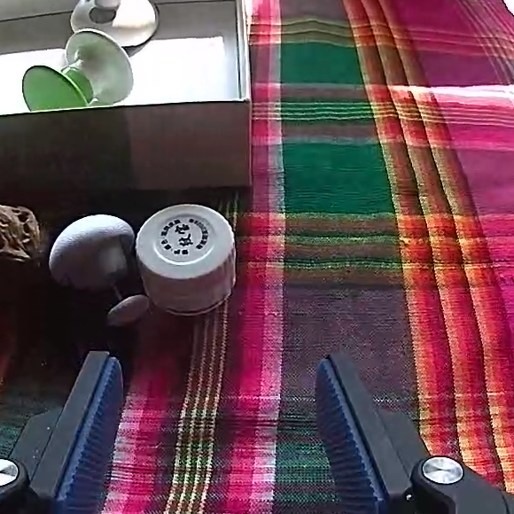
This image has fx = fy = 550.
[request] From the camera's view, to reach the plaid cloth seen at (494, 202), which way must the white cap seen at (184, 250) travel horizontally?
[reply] right
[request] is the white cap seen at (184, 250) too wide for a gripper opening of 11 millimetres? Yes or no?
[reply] yes
